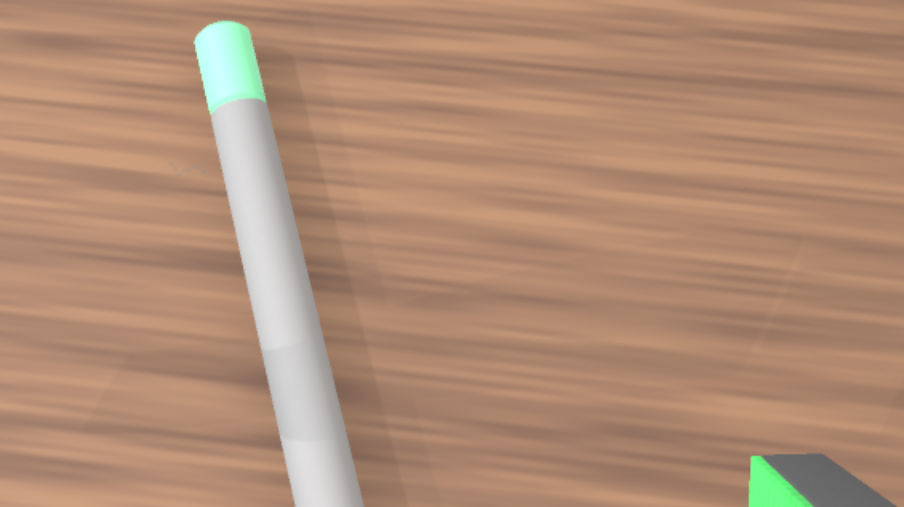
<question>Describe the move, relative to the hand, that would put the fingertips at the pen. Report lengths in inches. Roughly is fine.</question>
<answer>Left by 0 in, up by 1 in, forward by 1 in</answer>
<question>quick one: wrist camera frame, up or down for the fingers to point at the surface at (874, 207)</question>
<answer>Up</answer>
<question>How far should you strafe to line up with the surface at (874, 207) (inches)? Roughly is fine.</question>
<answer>Right by 3 in</answer>
